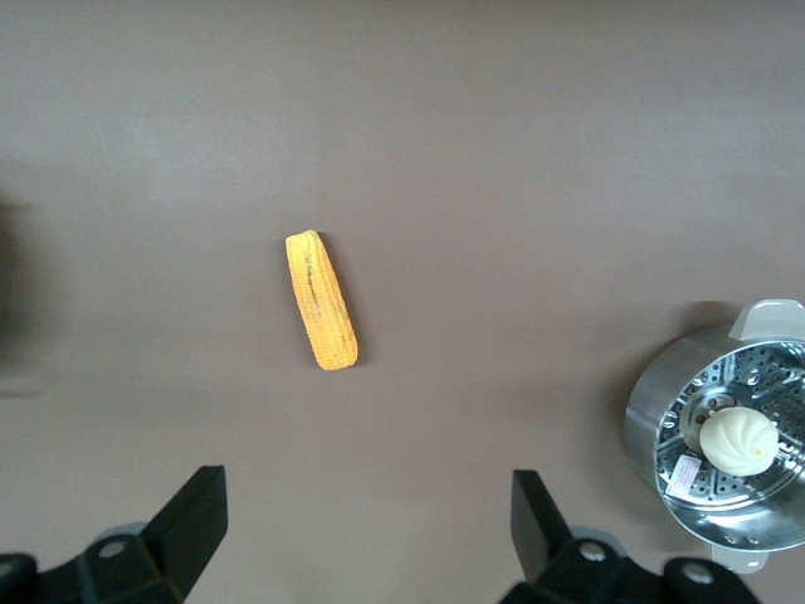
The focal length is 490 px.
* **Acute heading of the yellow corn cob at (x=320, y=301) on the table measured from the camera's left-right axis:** 73°
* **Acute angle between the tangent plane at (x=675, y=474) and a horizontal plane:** 8°
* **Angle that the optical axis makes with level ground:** 80°
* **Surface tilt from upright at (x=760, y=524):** 13°
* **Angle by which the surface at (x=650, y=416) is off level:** 88°
